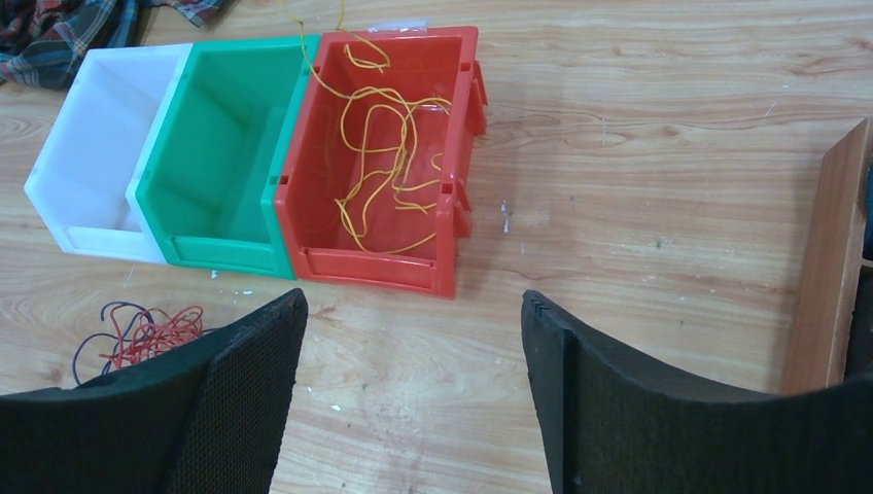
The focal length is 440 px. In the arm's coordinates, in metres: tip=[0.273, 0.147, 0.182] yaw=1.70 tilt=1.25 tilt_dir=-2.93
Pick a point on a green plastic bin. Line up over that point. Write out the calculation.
Green plastic bin: at (216, 159)
Going straight down, the gripper lands at: (486, 360)
Error right in the picture ~ -0.227 m
Error up in the picture ~ 0.177 m
Picture right, in the arm's axes = (cos(yaw), sin(yaw)) = (cos(1.70), sin(1.70)) = (-0.129, 0.992)
Picture up, in the arm's axes = (-sin(yaw), cos(yaw)) = (-0.992, -0.129)
Move = error right * picture right + error up * picture up = -0.227 * (-0.129, 0.992) + 0.177 * (-0.992, -0.129) = (-0.146, -0.248) m
Goal = tip + move = (0.273, 0.147) + (-0.146, -0.248) = (0.127, -0.101) m
Length of the move = sqrt((-0.146)**2 + (-0.248)**2) = 0.288 m
Lined up before moving (within 0.02 m)? 0.288 >= 0.02, so no
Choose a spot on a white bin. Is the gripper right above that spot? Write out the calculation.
White bin: at (113, 110)
Going straight down, the gripper lands at: (486, 360)
Error right in the picture ~ -0.342 m
Error up in the picture ~ 0.238 m
Picture right, in the arm's axes = (cos(yaw), sin(yaw)) = (cos(1.70), sin(1.70)) = (-0.129, 0.992)
Picture up, in the arm's axes = (-sin(yaw), cos(yaw)) = (-0.992, -0.129)
Move = error right * picture right + error up * picture up = -0.342 * (-0.129, 0.992) + 0.238 * (-0.992, -0.129) = (-0.192, -0.370) m
Goal = tip + move = (0.273, 0.147) + (-0.192, -0.370) = (0.081, -0.223) m
Length of the move = sqrt((-0.192)**2 + (-0.370)**2) = 0.417 m
Lined up (within 0.02 m)? 0.417 >= 0.02, so no
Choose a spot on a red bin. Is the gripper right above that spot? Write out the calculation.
Red bin: at (434, 69)
Going straight down, the gripper lands at: (486, 360)
Error right in the picture ~ -0.021 m
Error up in the picture ~ 0.207 m
Picture right, in the arm's axes = (cos(yaw), sin(yaw)) = (cos(1.70), sin(1.70)) = (-0.129, 0.992)
Picture up, in the arm's axes = (-sin(yaw), cos(yaw)) = (-0.992, -0.129)
Move = error right * picture right + error up * picture up = -0.021 * (-0.129, 0.992) + 0.207 * (-0.992, -0.129) = (-0.203, -0.048) m
Goal = tip + move = (0.273, 0.147) + (-0.203, -0.048) = (0.070, 0.099) m
Length of the move = sqrt((-0.203)**2 + (-0.048)**2) = 0.209 m
Lined up (within 0.02 m)? 0.209 >= 0.02, so no
